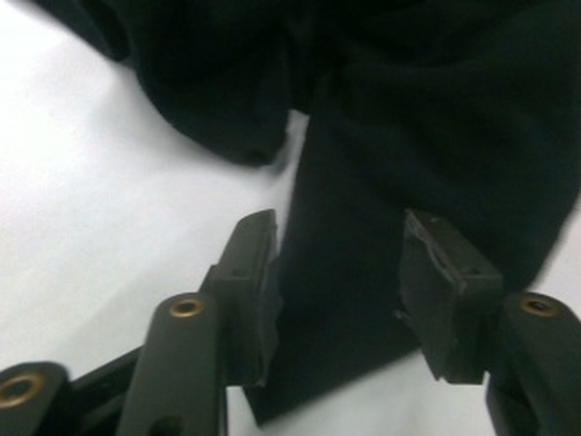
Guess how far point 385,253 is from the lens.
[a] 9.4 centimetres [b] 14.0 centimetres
[b] 14.0 centimetres
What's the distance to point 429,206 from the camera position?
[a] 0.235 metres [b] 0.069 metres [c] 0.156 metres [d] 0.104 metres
[c] 0.156 metres
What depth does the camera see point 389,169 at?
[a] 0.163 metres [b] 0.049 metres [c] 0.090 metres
[a] 0.163 metres
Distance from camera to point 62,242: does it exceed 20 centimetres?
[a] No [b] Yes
[a] No
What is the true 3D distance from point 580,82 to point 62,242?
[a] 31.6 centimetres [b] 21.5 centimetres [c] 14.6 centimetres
[b] 21.5 centimetres
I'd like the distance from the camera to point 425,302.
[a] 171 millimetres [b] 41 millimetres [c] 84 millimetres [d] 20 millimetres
[c] 84 millimetres
